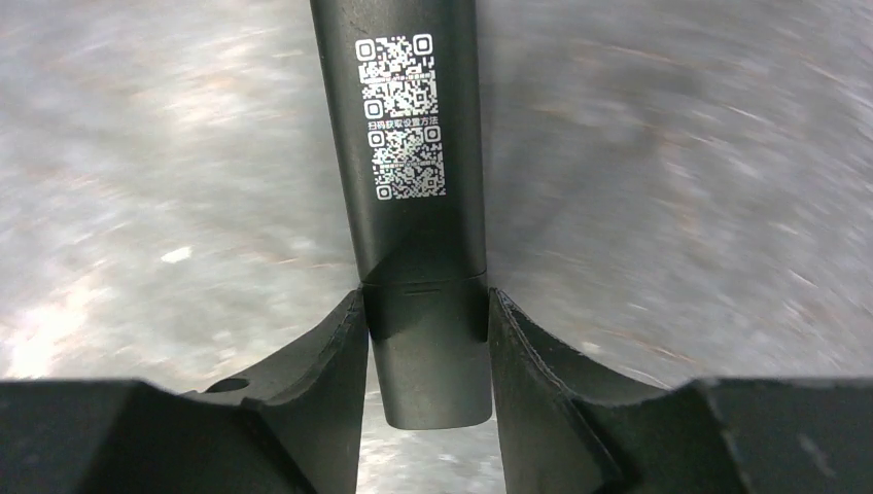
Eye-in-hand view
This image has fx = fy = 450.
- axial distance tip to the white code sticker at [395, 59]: 1.0 inches.
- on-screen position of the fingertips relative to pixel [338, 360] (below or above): Above.
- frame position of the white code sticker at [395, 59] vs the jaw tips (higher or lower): Higher.
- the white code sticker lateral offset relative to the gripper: Left 0.3 inches.
